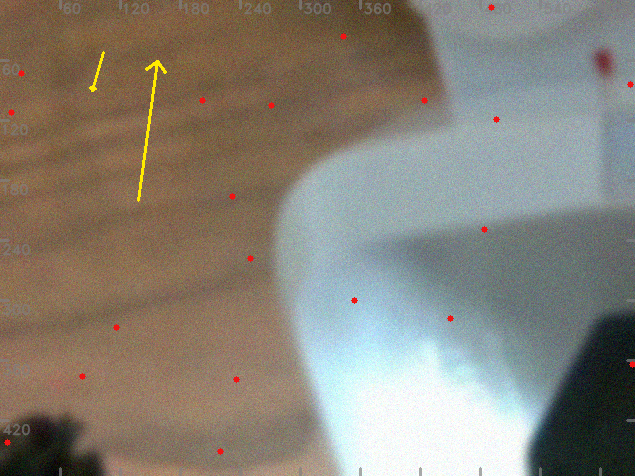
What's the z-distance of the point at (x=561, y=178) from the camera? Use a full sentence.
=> The camera is separated from the point at (x=561, y=178) by 70 mm.
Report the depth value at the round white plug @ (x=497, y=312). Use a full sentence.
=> The round white plug @ (x=497, y=312) appears at a camera distance of 75 mm.
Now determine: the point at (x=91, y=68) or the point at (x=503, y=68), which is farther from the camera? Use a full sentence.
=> Of the point at (x=91, y=68) and the point at (x=503, y=68), the one with the larger depth is the point at (x=91, y=68).
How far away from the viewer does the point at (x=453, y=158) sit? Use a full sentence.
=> The photo places the point at (x=453, y=158) at a depth of 78 mm.
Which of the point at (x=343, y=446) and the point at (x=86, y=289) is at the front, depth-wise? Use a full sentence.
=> Between the point at (x=343, y=446) and the point at (x=86, y=289), the one closer to the camera is the point at (x=343, y=446).
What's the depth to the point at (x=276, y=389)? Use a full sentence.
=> Looking through the camera, the point at (x=276, y=389) is about 170 mm away.
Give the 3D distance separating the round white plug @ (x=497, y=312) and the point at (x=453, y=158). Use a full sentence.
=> The segment joining the round white plug @ (x=497, y=312) and the point at (x=453, y=158) has a length of 15 mm.
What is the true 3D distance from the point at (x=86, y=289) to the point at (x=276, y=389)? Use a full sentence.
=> Measured in 3D, the distance from the point at (x=86, y=289) to the point at (x=276, y=389) is 46 mm.
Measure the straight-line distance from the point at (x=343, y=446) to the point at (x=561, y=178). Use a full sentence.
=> As the crow flies, the point at (x=343, y=446) to the point at (x=561, y=178) is 40 mm.
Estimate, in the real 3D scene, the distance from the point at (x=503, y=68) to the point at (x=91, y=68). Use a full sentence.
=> Going straight from the point at (x=503, y=68) to the point at (x=91, y=68) covers 90 mm.
